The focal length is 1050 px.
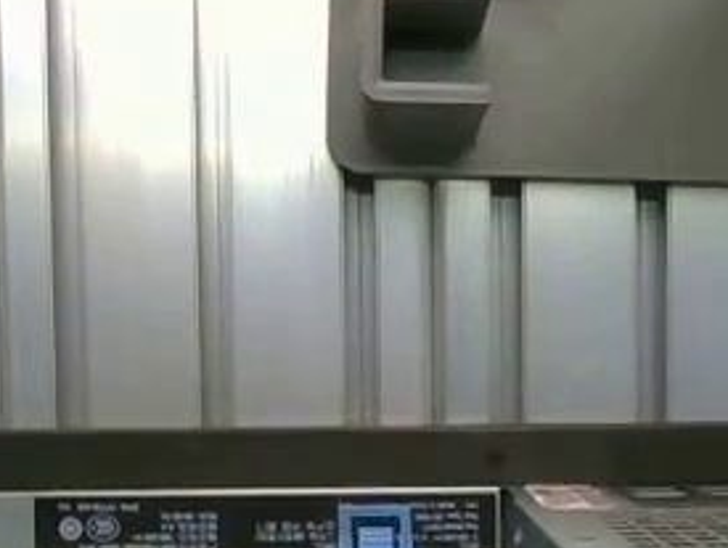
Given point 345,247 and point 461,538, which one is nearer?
point 461,538

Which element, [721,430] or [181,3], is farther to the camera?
[181,3]

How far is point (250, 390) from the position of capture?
0.282 m

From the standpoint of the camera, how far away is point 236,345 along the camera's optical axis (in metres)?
0.283

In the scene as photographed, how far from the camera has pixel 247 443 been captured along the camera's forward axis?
27.2 centimetres

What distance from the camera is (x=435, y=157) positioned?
0.937 feet

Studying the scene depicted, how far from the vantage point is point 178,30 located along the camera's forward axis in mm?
293

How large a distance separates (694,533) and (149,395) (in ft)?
0.491

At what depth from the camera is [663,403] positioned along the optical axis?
281 mm

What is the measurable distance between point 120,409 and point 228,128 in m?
0.081

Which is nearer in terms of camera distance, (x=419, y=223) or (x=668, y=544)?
(x=668, y=544)

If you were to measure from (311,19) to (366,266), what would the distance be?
0.068 metres

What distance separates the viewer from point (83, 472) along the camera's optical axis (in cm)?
27.3

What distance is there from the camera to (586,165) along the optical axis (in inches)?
11.20

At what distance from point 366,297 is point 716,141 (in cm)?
10.3

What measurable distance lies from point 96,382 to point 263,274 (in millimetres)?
54

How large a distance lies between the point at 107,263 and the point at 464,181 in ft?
0.326

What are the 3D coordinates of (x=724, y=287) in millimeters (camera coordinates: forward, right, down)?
(285, 99, 4)

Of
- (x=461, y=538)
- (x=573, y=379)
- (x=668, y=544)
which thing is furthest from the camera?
(x=573, y=379)

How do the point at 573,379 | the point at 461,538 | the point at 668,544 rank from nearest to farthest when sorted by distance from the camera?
the point at 668,544
the point at 461,538
the point at 573,379

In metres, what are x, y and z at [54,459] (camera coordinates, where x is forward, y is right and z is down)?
(0.274, -0.082, 0.049)

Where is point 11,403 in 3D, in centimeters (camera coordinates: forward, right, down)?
(28.2, -9.5, 3.5)

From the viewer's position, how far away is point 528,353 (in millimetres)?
283
